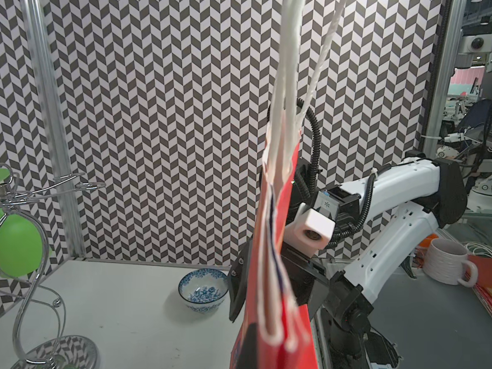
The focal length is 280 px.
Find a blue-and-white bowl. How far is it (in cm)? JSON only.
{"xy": [202, 286], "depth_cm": 68.7}
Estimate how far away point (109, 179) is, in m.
0.823
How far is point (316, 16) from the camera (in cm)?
67.4
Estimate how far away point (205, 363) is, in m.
0.529
